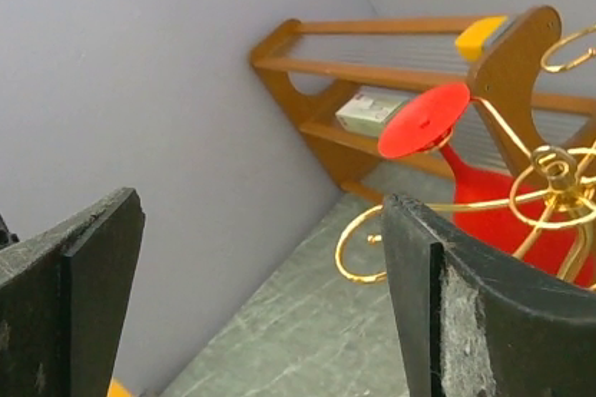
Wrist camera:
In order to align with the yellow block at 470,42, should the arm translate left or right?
right
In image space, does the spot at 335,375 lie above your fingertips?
no
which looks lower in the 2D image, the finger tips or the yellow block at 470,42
the finger tips
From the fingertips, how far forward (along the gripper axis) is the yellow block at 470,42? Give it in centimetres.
29.3 cm
